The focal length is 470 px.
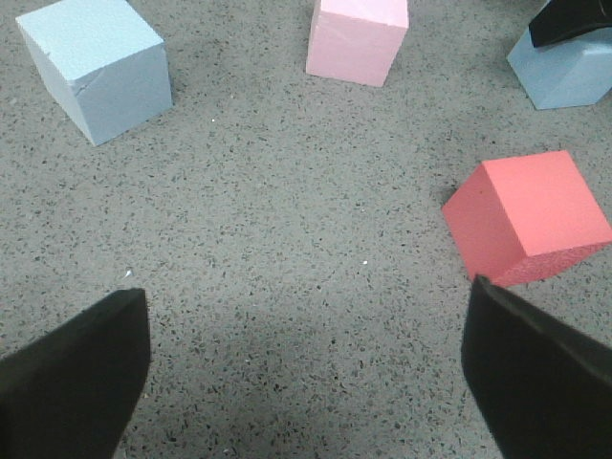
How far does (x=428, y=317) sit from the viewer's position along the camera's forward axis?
28.8cm

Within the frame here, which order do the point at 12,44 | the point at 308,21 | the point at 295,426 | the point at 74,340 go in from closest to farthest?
1. the point at 74,340
2. the point at 295,426
3. the point at 12,44
4. the point at 308,21

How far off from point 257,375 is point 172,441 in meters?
0.052

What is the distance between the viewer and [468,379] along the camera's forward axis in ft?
0.331

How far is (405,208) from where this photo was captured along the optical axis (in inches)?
12.70

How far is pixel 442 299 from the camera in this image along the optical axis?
0.294 m

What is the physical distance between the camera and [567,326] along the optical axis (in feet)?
0.265

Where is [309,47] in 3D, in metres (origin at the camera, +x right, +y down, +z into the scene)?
(0.002, -0.121, 0.355)

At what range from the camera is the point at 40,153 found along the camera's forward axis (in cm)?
29.8

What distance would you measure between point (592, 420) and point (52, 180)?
0.302 meters

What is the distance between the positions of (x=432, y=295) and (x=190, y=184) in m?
0.170

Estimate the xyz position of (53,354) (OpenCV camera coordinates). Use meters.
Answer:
(-0.037, 0.021, 0.069)

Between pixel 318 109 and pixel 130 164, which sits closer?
pixel 130 164

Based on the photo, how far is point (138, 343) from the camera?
94 millimetres

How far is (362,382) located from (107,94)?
22.3 cm

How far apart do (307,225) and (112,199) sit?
0.402 feet

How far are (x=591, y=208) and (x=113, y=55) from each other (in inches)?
11.28

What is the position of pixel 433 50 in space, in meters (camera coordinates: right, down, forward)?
(0.109, -0.135, 0.404)

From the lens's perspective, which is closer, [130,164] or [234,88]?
[130,164]

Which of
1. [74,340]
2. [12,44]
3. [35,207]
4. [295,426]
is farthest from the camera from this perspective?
[12,44]

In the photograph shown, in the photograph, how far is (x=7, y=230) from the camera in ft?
0.891

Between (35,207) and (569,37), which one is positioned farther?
(569,37)

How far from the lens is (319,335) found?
0.272 metres
